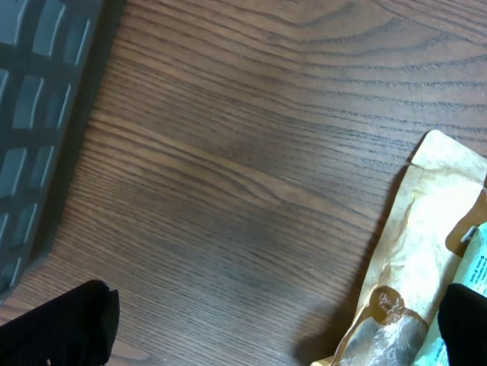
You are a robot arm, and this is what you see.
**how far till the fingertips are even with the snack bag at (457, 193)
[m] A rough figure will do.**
approximately 0.11 m

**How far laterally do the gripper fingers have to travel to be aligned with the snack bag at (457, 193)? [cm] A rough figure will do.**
12 cm right

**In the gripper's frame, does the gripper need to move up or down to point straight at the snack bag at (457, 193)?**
down

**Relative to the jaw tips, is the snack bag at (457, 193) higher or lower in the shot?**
higher

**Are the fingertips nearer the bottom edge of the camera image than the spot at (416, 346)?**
no

